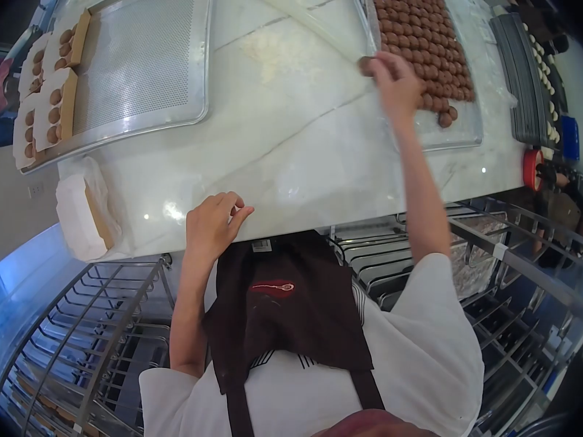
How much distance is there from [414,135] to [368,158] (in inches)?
7.05

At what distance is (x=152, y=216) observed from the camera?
1.394ft

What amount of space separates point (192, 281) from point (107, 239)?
0.245 metres

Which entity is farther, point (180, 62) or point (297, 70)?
point (297, 70)

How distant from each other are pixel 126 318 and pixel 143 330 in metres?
1.020

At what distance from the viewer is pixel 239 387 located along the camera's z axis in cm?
18.5

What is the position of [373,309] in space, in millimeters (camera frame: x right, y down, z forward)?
(113, 124, 275)

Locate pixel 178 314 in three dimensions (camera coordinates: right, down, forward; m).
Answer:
(-0.188, 0.162, 0.319)

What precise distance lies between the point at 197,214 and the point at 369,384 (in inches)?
12.93

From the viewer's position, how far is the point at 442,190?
54.8cm

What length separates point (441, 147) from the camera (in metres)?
0.474

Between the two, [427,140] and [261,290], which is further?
[427,140]

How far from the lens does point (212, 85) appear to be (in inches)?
14.77

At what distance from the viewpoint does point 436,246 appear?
312 millimetres

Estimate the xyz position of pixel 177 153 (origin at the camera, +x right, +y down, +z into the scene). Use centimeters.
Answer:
(-23.6, -13.6, 40.9)

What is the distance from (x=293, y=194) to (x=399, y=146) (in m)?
0.237

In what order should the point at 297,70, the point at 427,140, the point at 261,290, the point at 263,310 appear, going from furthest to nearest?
the point at 427,140
the point at 297,70
the point at 261,290
the point at 263,310

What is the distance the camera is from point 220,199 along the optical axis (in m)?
0.338

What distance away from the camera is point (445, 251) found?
11.87 inches

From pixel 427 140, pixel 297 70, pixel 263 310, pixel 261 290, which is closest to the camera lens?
pixel 263 310

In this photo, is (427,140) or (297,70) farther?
(427,140)

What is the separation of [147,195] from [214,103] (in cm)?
24.3

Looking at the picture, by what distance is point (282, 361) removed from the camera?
0.691 feet
